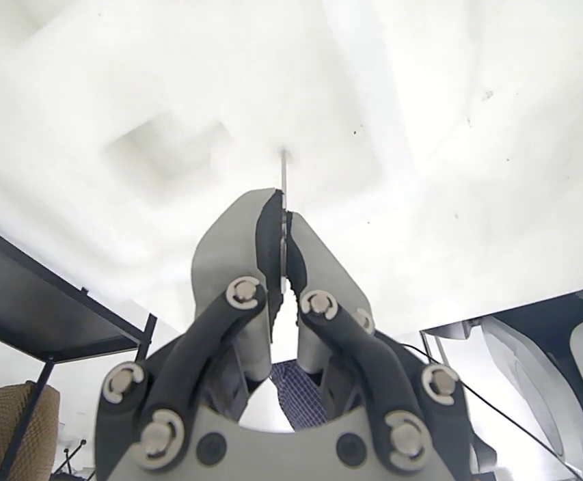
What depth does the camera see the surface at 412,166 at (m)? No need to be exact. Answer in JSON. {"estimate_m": 0.19}
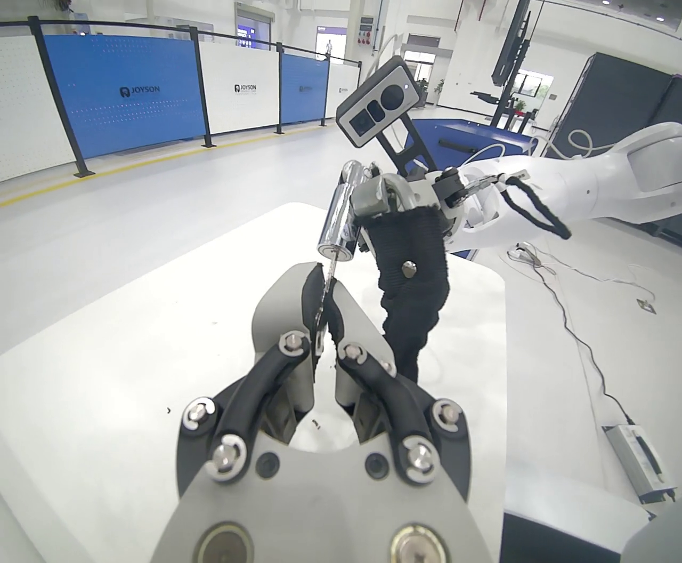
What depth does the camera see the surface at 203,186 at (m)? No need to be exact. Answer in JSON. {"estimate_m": 2.25}
